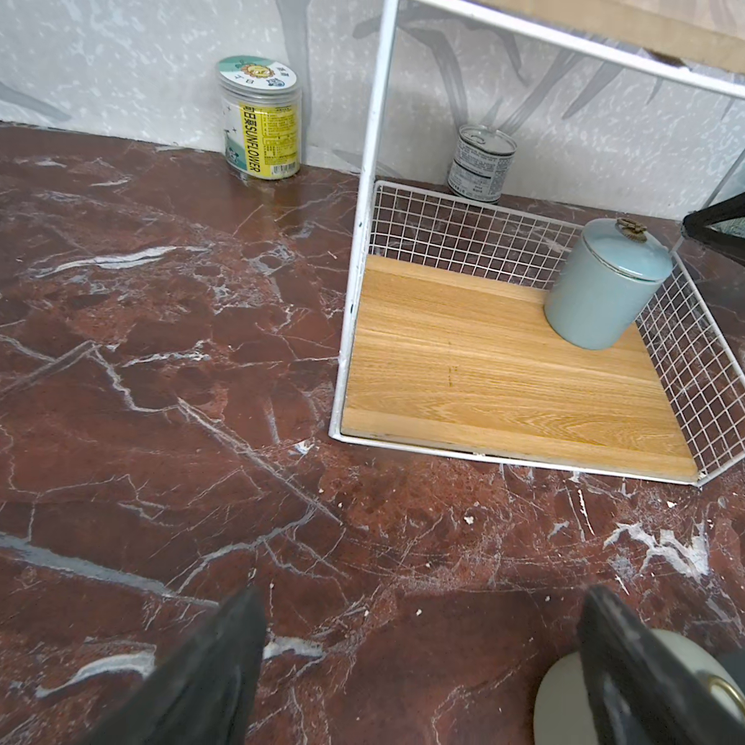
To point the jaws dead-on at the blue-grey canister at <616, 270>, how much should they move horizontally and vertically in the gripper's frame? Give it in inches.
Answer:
6.3 in to the right, then 0.1 in up
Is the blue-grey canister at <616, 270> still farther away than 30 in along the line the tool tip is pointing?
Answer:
no
